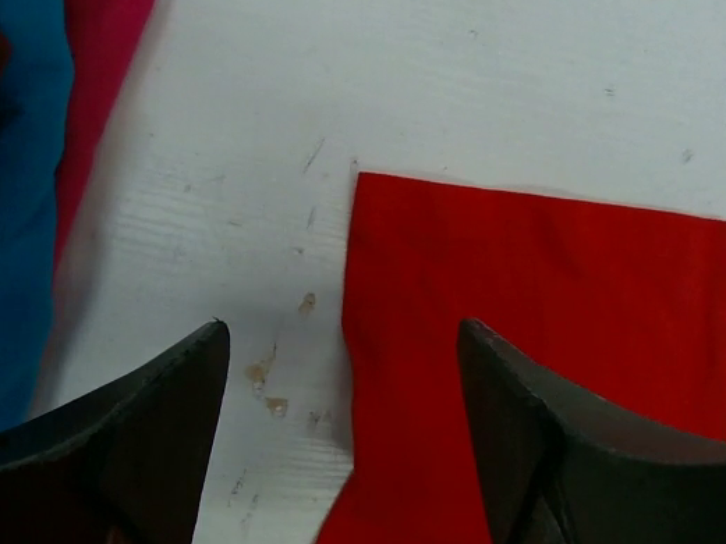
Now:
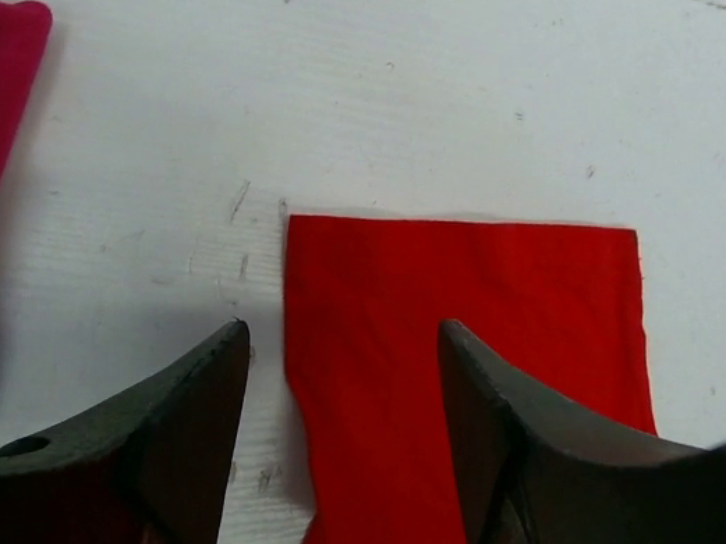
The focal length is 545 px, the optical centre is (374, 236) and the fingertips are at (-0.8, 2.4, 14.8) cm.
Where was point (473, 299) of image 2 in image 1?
[538, 275]
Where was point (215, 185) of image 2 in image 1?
[292, 139]
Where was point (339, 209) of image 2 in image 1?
[408, 170]
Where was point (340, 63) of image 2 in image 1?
[422, 29]
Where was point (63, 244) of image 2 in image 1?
[156, 180]
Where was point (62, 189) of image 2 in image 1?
[158, 132]
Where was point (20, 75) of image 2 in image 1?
[130, 27]
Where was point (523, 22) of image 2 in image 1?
out of view
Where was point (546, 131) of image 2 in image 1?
[640, 109]
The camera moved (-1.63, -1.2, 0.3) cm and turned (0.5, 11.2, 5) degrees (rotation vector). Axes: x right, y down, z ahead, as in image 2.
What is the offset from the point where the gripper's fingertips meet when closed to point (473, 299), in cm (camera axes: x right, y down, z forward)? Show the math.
Same point in image 1: (538, 275)
Lens distortion: small
With the camera's turn undone = (538, 275) rotated by (-0.5, -11.2, -5) degrees = (430, 269)
Disparity in x = 430 - 473 = -43 px
Pixels from centre = 430 - 374 = 56 px
Depth = (focal length * move right - pixels from centre * move ahead) / disparity = (545 * (-1.63) - 56 * 0.3) / (-43) = (-888.35 - 16.8) / (-43) = -905.15 / (-43) = 21.1 cm
Right of the camera = (x - centre x) * depth / focal length = (473 - 374) * 21.1 / 545 = 3.8 cm
Down from the camera = (y - centre y) * depth / focal length = (299 - 236) * 21.1 / 545 = 2.4 cm
Offset = (right, down, depth) - fingertips = (3.8, 2.4, 21.1) - (-0.8, 2.4, 14.8) = (4.6, 0.0, 6.3) cm
Is that point where the fingertips would close? no
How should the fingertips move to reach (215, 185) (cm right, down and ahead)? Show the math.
Same point in image 1: (292, 139)
Lens distortion: small
With the camera's turn undone = (292, 139) rotated by (-0.5, -11.2, -5) degrees = (170, 152)
Disparity in x = 170 - 215 = -45 px
Pixels from centre = 170 - 374 = -204 px
Depth = (focal length * move right - pixels from centre * move ahead) / disparity = (545 * (-1.63) - (-204) * 0.3) / (-45) = (-888.35 - (-61.2)) / (-45) = -827.15 / (-45) = 18.4 cm
Right of the camera = (x - centre x) * depth / focal length = (215 - 374) * 18.4 / 545 = -5.4 cm
Down from the camera = (y - centre y) * depth / focal length = (185 - 236) * 18.4 / 545 = -1.7 cm
Offset = (right, down, depth) - fingertips = (-5.4, -1.7, 18.4) - (-0.8, 2.4, 14.8) = (-4.6, -4.1, 3.6) cm
Is that point where the fingertips would close? no
